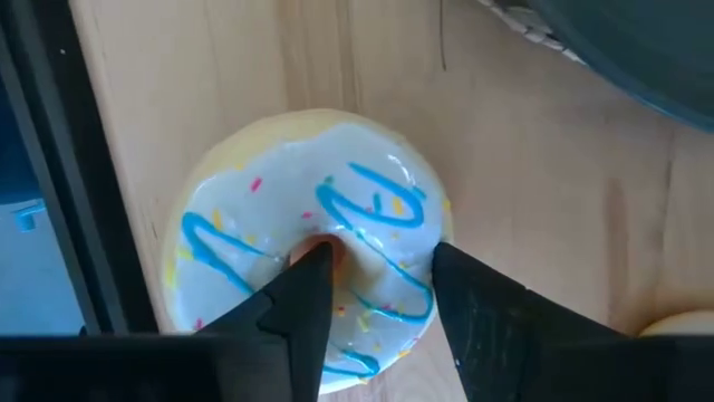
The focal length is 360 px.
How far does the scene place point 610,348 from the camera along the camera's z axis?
42mm

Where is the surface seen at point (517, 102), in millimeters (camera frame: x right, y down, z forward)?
(49, -31, 111)

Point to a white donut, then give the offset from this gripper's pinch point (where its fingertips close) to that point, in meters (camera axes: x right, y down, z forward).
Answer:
(261, 209), offset (-0.035, -0.017, -0.016)

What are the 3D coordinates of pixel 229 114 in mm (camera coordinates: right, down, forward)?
(-44, -30, 124)

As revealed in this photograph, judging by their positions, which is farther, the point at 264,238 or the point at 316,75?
the point at 316,75

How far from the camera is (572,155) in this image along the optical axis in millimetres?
113

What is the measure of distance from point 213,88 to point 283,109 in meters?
0.03

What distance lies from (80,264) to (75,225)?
0.02m

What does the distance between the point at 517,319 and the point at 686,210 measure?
0.310ft

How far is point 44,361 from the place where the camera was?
35mm

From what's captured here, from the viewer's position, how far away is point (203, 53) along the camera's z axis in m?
0.12

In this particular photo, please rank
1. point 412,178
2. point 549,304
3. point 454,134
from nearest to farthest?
1. point 549,304
2. point 412,178
3. point 454,134

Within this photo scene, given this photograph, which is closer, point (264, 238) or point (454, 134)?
point (264, 238)

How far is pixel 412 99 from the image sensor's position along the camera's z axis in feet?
0.38

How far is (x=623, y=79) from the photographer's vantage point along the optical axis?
7.8 cm

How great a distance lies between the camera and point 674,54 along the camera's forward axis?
0.08 metres

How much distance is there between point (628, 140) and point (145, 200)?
168mm

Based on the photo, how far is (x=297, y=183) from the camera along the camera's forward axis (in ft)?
0.30
